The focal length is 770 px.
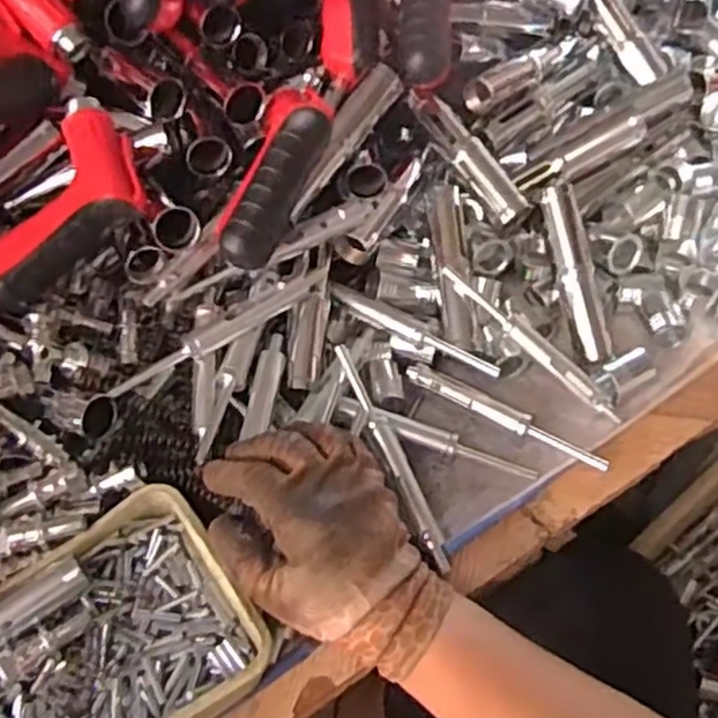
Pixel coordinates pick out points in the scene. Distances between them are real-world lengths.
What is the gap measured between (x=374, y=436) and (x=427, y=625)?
12.6cm

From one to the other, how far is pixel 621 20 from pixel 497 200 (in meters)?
0.189

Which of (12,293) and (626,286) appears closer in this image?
(12,293)

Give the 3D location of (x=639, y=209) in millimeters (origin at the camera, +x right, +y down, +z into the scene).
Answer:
(206, -109, 578)

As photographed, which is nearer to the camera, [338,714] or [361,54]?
[361,54]

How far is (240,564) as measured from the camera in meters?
0.410

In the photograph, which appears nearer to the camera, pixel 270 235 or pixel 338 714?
pixel 270 235

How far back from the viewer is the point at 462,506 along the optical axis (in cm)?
49.1

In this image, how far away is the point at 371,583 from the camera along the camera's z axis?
0.398m

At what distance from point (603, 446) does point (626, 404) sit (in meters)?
0.037

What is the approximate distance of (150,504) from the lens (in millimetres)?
465

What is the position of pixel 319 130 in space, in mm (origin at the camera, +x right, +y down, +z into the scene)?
(-25, -142, 491)

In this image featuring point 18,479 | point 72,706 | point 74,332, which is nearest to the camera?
point 72,706

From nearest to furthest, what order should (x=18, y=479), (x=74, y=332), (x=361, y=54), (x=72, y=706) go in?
(x=72, y=706)
(x=18, y=479)
(x=74, y=332)
(x=361, y=54)

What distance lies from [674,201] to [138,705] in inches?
19.67

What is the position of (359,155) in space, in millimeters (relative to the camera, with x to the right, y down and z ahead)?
(0, -141, 545)

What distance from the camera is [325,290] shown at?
1.769 feet

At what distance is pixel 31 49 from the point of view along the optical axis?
0.527 metres

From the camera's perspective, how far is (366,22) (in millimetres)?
568

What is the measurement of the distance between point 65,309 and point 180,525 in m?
0.161

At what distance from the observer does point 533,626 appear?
0.609 metres

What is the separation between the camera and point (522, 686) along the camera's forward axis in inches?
15.91

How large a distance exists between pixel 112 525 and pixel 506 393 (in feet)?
0.911
